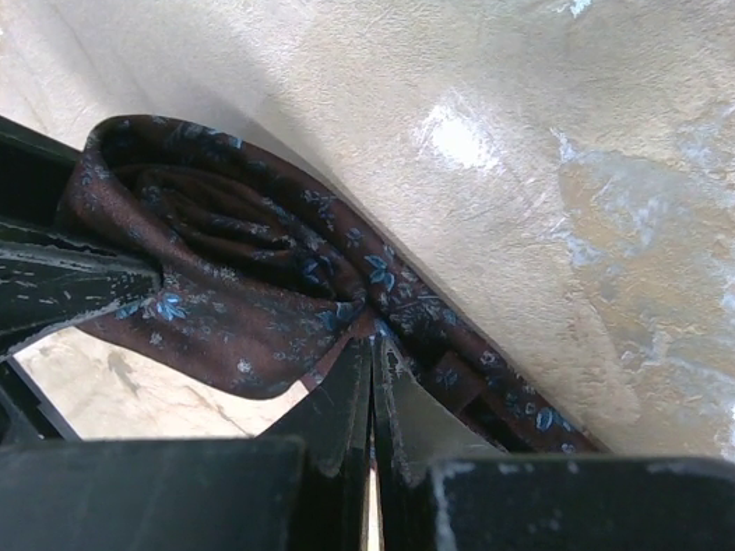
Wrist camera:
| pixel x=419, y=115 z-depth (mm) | 145 |
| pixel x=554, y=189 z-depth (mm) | 133 |
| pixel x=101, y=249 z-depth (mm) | 132 |
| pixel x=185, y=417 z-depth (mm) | 238 |
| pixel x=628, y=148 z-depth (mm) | 122 |
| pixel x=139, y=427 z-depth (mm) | 259 |
